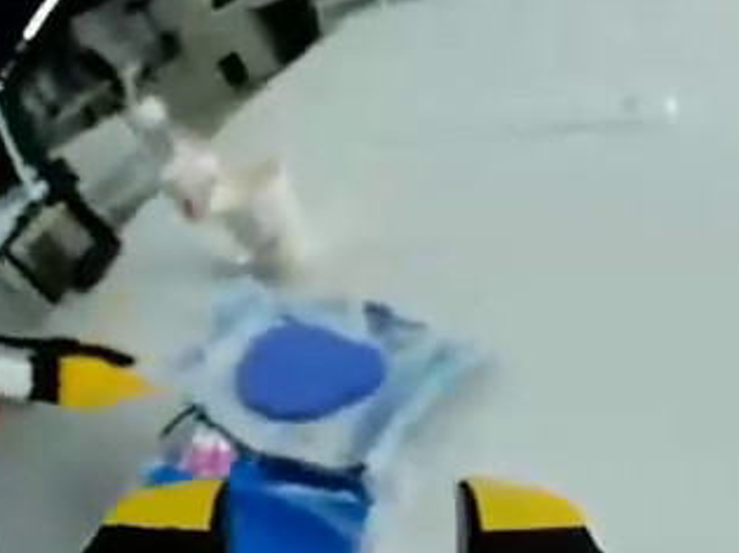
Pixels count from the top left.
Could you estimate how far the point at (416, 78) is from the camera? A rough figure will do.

Its depth is about 61 centimeters.

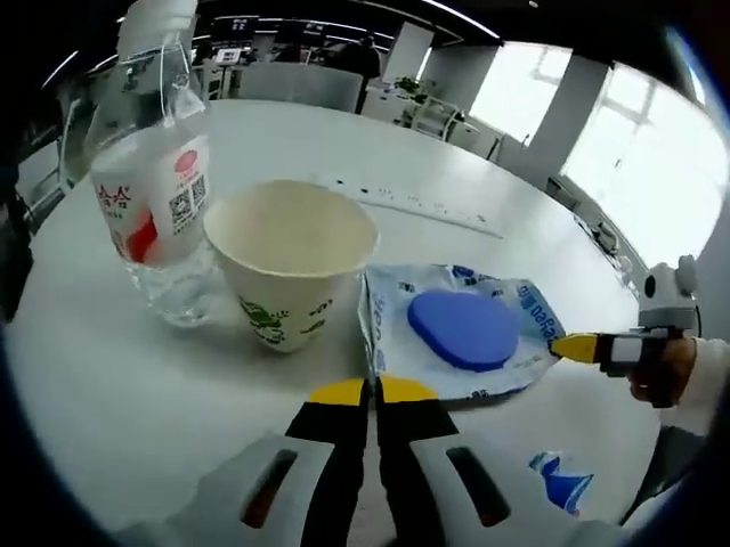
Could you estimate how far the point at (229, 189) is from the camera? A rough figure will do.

Its depth is about 22 centimeters.

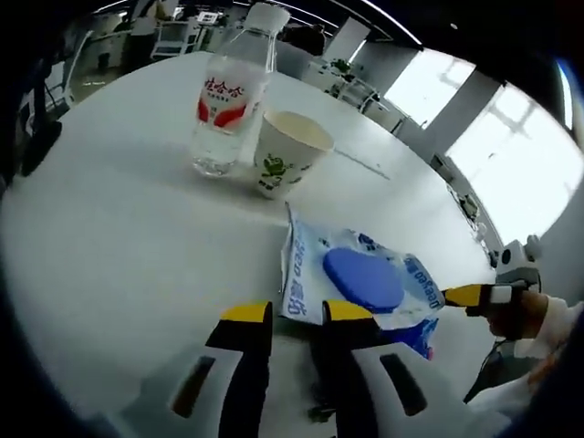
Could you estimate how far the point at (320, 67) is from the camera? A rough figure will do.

Its depth is about 232 centimeters.

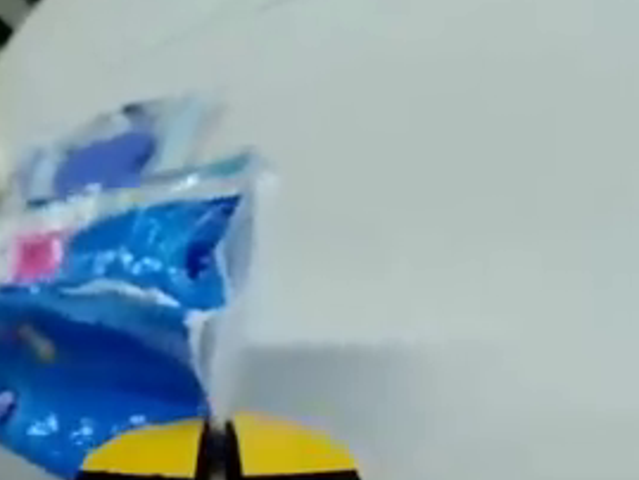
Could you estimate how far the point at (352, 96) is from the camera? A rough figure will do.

Its depth is about 29 centimeters.

